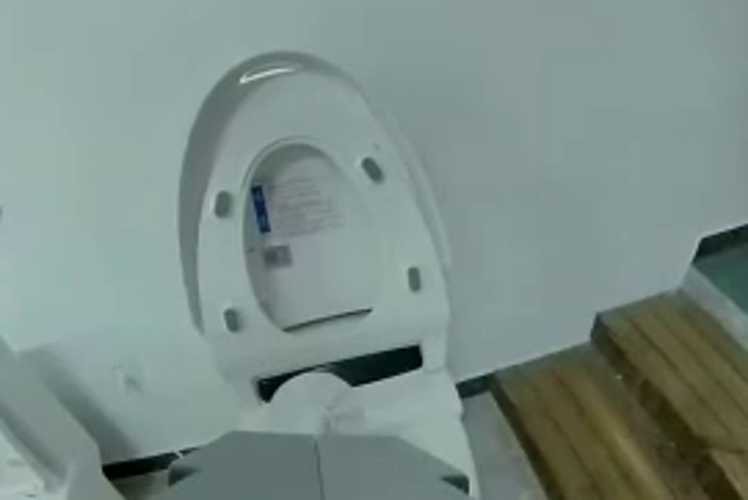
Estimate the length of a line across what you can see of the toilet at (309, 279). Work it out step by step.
Actual span: about 42.0 cm
Opposite edges: (189, 295), (449, 262)
Span in pixels = sqrt((449 - 189)^2 + (295 - 262)^2) = 262 px
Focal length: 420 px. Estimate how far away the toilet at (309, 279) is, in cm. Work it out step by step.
Distance = focal length * actual span / span in pixels = 420 * 42.0 / 262 = 67.3 cm
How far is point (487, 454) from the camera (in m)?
1.124
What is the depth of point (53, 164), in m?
0.649
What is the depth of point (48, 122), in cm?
60.4
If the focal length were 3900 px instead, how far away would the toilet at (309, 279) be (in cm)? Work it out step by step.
Distance = focal length * actual span / span in pixels = 3900 * 42.0 / 262 = 625.2 cm
